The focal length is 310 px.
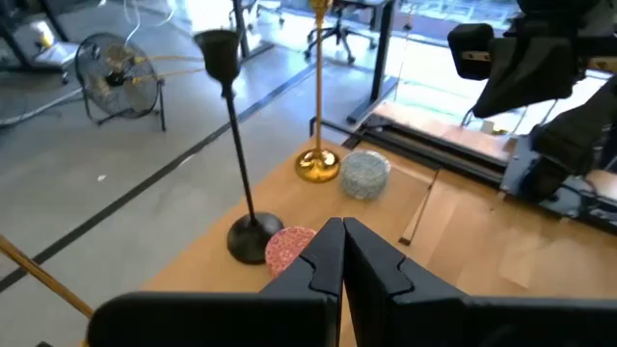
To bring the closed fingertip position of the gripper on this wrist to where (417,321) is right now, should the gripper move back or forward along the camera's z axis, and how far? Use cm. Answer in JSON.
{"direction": "back", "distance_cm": 6.3}

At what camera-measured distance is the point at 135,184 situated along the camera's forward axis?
5.792 ft

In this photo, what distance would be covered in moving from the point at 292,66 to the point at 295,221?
2.62 metres

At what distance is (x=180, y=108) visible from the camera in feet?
7.61

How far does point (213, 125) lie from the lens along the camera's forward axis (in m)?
2.16

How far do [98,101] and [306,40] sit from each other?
6.370 feet

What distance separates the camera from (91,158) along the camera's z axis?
1.93 m

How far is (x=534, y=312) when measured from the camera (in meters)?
0.03

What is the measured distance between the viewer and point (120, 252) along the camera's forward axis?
146.1cm

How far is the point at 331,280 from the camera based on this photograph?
0.06 metres

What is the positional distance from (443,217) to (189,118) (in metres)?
2.06

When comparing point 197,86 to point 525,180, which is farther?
point 197,86

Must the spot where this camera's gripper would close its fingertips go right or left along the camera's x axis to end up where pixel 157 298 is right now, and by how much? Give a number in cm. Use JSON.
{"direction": "left", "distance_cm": 2.7}

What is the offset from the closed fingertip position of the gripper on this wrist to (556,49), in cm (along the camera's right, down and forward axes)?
(18.9, -12.2, 14.2)

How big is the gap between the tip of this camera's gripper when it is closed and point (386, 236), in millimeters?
270

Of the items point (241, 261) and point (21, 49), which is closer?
point (241, 261)

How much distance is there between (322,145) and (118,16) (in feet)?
14.40

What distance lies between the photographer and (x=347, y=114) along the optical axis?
2228 mm

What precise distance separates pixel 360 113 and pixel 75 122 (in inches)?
79.71

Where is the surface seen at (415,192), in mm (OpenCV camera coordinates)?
(139, 21, 414)

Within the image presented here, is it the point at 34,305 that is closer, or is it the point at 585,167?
the point at 585,167

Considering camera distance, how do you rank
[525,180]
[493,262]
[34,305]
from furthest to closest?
[34,305] > [525,180] > [493,262]

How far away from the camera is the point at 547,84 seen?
10.54 inches

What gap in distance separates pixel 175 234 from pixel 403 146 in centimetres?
125.2

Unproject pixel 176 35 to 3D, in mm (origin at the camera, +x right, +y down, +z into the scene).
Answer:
(-1429, -1503, 3288)

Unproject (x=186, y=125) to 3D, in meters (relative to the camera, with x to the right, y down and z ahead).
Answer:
(-0.868, -0.354, 2.162)

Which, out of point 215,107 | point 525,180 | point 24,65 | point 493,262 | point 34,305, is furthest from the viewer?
point 24,65
